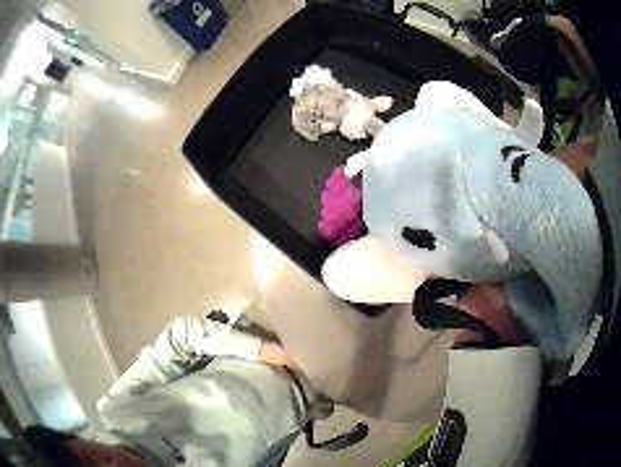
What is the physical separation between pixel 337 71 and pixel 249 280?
1.134 meters

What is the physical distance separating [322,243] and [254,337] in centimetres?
33.3

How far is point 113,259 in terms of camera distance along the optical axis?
58.68 inches

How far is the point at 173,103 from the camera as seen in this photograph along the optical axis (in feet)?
4.390

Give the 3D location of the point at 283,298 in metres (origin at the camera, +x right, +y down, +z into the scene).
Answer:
(-0.049, 0.123, 0.369)

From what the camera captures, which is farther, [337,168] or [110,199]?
[110,199]

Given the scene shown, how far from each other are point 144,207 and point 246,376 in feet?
5.473

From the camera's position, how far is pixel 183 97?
131.1 centimetres

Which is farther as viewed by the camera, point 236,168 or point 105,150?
point 105,150

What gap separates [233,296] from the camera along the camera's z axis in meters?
1.201

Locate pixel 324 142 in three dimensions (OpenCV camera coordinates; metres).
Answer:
(0.029, -0.164, 0.345)

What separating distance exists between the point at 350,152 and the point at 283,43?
0.233 m

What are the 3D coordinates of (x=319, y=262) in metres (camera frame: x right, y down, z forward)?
(0.013, 0.041, 0.286)

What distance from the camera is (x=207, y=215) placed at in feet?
4.059

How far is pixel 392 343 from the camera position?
13.00 inches

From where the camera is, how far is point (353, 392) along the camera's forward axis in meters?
0.341

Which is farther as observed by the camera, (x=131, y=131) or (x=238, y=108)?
(x=131, y=131)

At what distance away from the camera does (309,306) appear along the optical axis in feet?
1.180

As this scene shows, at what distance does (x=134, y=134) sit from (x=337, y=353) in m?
2.519

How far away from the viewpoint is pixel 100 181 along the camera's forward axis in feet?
5.219

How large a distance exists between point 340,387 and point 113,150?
2.936 metres
